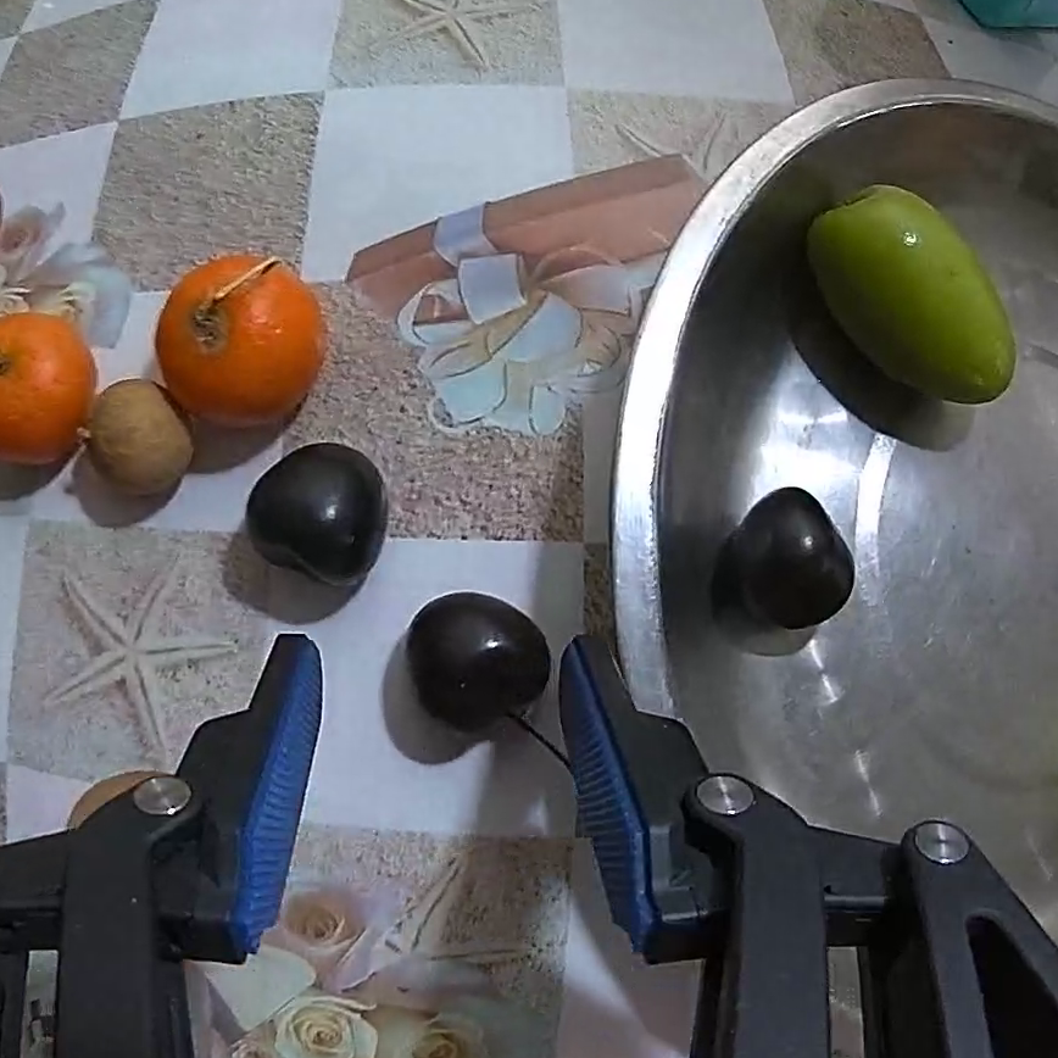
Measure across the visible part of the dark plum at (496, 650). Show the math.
Physical size ~ 2.5 cm
Endpoints: (473, 733), (510, 604)
Size in the image = sqrt((510 - 473)**2 + (733 - 604)**2) = 134 px
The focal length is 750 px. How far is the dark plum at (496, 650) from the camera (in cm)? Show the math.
Distance = focal length * physical size / size in the image = 750 * 2.5 / 134 = 14.0 cm
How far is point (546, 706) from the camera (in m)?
0.145
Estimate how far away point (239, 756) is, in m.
0.086
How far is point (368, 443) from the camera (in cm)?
16.4
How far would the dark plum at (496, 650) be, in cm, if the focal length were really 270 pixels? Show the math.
Distance = focal length * physical size / size in the image = 270 * 2.5 / 134 = 5.0 cm
